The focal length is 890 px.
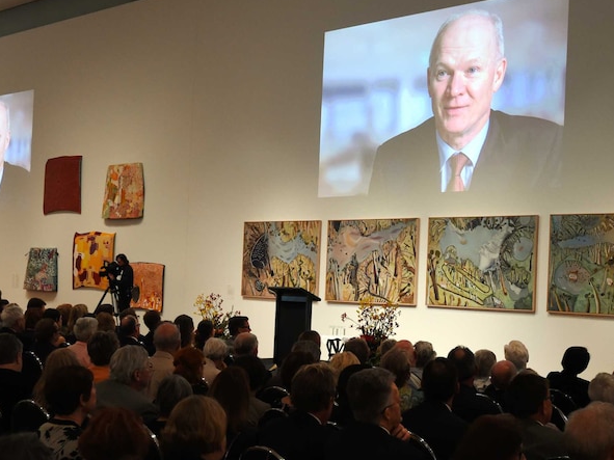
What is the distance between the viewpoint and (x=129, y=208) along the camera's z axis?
53.9ft

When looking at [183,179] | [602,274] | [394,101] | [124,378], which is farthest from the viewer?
[183,179]

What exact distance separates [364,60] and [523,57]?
2.62 m

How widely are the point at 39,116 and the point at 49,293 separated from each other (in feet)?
12.4

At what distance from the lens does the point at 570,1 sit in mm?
10855

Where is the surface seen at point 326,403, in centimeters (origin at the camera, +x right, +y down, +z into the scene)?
(10, 86, 442)

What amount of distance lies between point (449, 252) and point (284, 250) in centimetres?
302

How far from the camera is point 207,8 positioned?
15430mm

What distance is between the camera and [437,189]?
39.3ft

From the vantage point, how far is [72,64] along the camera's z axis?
1797 cm

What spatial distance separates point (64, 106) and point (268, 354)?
7579mm

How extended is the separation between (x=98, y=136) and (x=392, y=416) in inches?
555

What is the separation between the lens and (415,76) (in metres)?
12.3

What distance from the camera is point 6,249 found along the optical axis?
19103 mm

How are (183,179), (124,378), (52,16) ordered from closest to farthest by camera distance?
(124,378) → (183,179) → (52,16)

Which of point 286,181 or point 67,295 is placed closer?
point 286,181

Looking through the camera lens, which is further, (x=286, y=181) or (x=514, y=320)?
(x=286, y=181)

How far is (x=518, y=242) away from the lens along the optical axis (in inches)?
433

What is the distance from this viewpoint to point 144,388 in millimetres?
5464

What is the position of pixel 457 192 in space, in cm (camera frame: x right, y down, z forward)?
(198, -49, 1175)

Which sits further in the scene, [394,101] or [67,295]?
[67,295]

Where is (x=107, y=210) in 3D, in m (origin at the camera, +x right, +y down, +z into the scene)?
(-3.82, -0.38, 16.86)

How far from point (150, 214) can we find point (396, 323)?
589 centimetres
